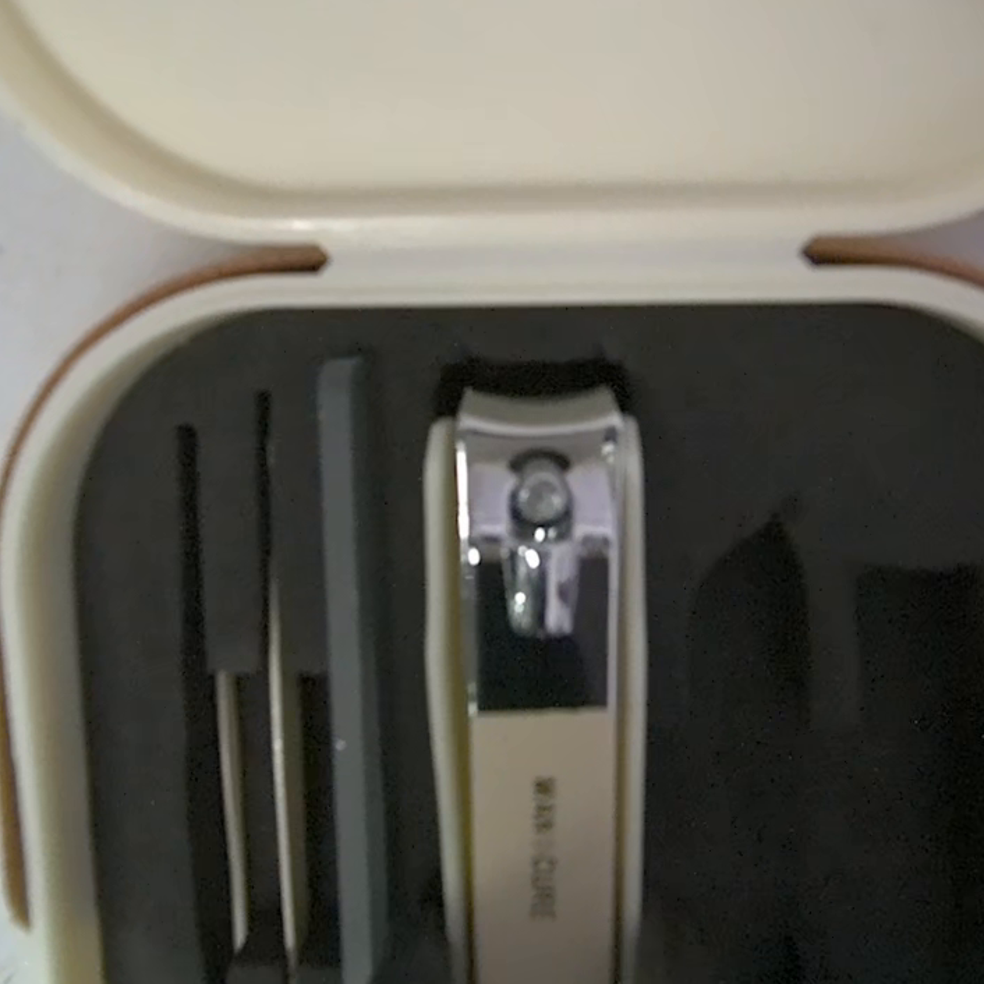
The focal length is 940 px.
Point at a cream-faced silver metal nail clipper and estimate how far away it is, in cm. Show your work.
Location: (528, 469)
Opposite edges: (442, 836), (640, 833)
Size in pixels = √((640 − 442)² + (836 − 833)²) = 198 px
Real size ≈ 1.8 cm
Distance from the camera = focal length × real size / size in pixels = 940 × 1.8 / 198 = 8.5 cm
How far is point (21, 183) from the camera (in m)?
0.102
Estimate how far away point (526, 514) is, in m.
0.083
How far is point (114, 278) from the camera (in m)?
0.103
